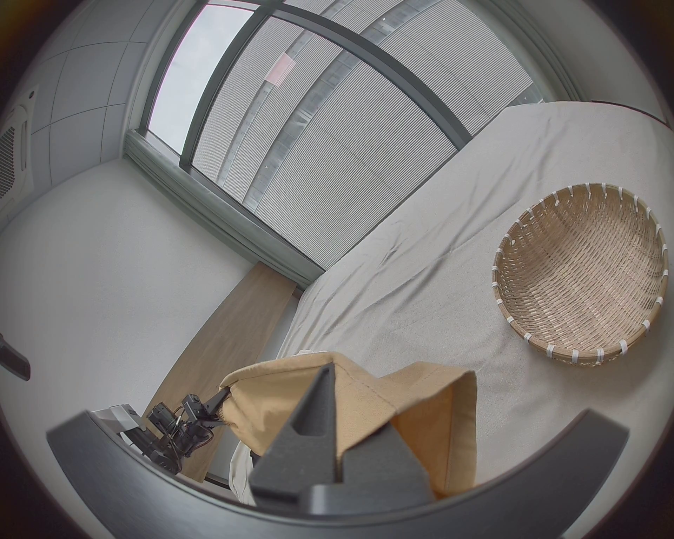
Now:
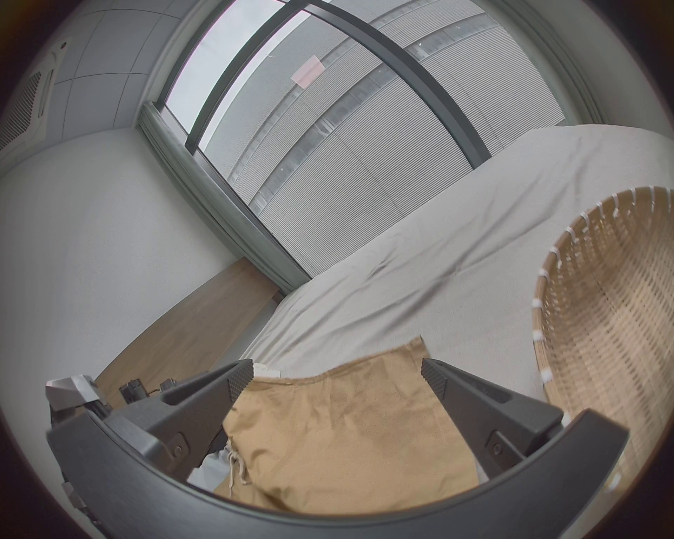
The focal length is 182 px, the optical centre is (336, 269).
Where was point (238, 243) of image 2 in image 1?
[252, 249]
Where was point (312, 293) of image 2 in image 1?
[332, 283]
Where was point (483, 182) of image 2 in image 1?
[467, 167]
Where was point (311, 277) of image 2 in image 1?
[324, 269]
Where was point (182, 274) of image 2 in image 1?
[207, 288]
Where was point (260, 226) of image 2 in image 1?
[270, 230]
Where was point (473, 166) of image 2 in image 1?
[457, 147]
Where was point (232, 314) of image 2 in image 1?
[262, 315]
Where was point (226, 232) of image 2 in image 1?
[238, 242]
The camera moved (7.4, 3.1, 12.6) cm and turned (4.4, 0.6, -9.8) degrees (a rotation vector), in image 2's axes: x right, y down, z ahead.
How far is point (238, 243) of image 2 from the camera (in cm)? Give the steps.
Match in image 1: (252, 249)
Lens distortion: too large to triangulate
Depth by eye ≈ 126.1 cm
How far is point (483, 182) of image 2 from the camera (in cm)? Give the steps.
Match in image 1: (467, 167)
Lens distortion: too large to triangulate
Depth by eye ≈ 49.8 cm
